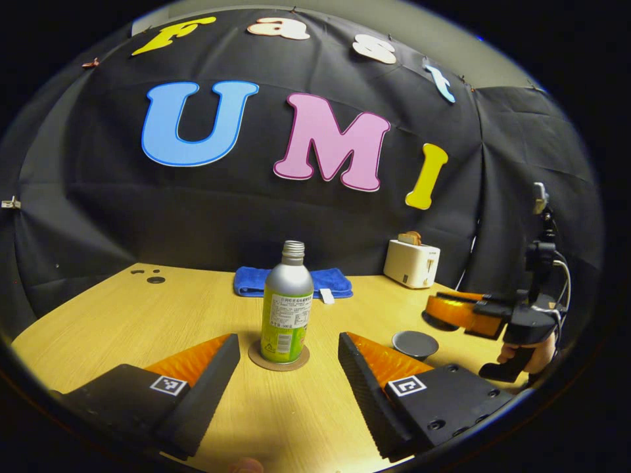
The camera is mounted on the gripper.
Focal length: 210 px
Prompt: Roughly how far is point 353,313 from point 409,236 in the actual scene, in centimetres?
Response: approximately 42.9 cm

Prompt: Compute the depth of point 213,370 in camera coordinates. Give it in centimetres.
Response: approximately 7.9 cm

Prompt: Any idea how far point 214,364 is from point 425,219, in centimetres?
Response: approximately 85.1 cm

Prompt: Distance from point 194,198 to point 213,370, in centimetres?
Response: approximately 54.3 cm

Prompt: Point 194,198 closer than point 242,378? Reply YES or NO.
Response: NO

Prompt: Point 409,236 or point 353,313: which one is nearer the camera?
Response: point 353,313

Prompt: Which one is more in the foreground, point 425,219 or point 214,364?
Response: point 214,364

